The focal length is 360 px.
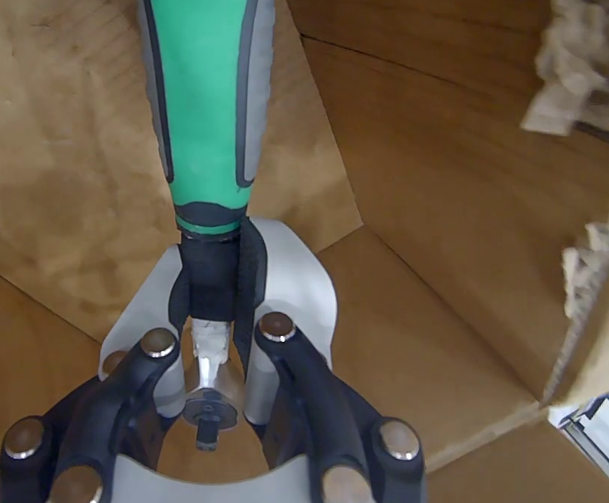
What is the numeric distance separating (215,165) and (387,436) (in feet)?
0.22

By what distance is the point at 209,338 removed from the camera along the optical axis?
4.72 inches

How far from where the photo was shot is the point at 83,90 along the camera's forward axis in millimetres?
151

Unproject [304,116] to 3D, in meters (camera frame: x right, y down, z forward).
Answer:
(0.000, -0.077, 0.213)

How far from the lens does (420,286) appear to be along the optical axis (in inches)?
9.94

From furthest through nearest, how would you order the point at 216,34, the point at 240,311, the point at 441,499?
the point at 441,499
the point at 240,311
the point at 216,34

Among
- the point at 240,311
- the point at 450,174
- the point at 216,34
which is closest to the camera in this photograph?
the point at 216,34

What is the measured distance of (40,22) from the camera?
0.419ft

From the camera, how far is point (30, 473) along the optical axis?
5.6 cm

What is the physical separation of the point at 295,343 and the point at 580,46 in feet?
0.27

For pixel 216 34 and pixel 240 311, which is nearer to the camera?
pixel 216 34

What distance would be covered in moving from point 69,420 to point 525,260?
141mm

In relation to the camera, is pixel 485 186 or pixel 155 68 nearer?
pixel 155 68

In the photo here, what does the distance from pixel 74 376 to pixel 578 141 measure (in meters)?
0.26

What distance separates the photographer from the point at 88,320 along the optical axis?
9.28 inches

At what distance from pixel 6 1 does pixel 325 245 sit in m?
0.24

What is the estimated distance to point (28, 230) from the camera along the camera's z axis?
179 millimetres

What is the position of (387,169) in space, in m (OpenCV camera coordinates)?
(0.041, -0.040, 0.192)

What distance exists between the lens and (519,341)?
0.18 m

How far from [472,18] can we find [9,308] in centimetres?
24.8

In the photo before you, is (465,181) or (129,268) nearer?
(465,181)

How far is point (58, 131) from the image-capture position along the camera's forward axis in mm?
157

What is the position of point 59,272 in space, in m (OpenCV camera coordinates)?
(-0.153, 0.017, 0.204)
